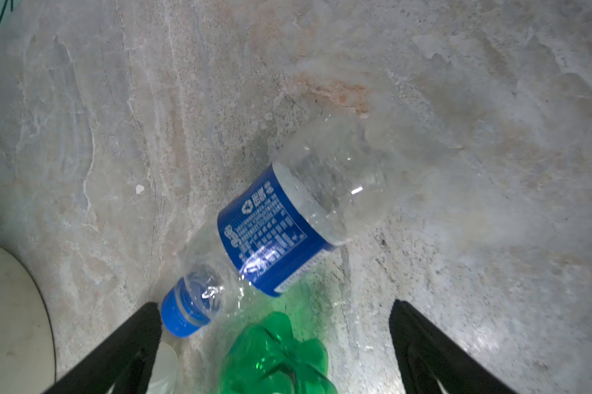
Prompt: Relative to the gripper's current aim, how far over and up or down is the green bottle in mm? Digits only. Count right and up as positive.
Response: [0, -48]

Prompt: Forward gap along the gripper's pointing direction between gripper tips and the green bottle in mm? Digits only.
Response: 8

